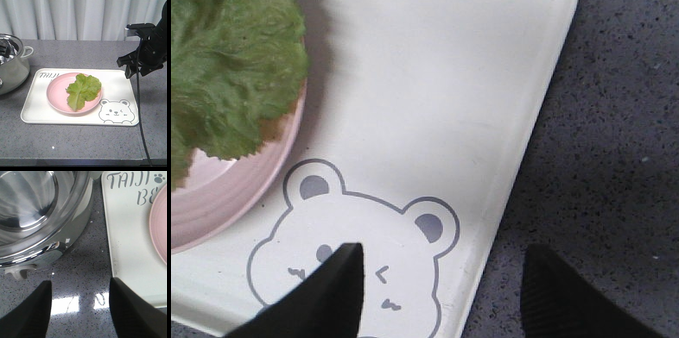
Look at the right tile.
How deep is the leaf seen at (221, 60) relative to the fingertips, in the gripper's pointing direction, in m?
0.134 m
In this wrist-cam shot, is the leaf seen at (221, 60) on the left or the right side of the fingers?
Left
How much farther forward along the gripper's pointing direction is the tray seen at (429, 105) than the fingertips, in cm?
14.0 cm
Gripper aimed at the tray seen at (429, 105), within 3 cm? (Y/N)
Y
